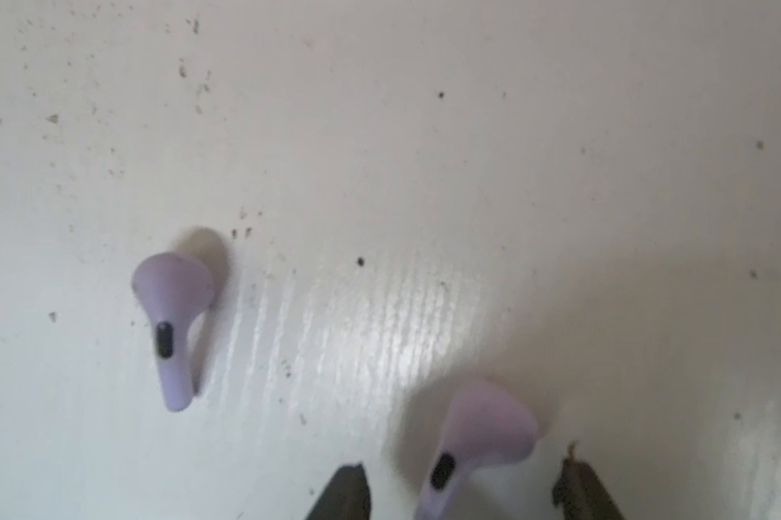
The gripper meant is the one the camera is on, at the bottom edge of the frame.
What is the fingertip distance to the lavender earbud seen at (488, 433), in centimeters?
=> About 1 cm.
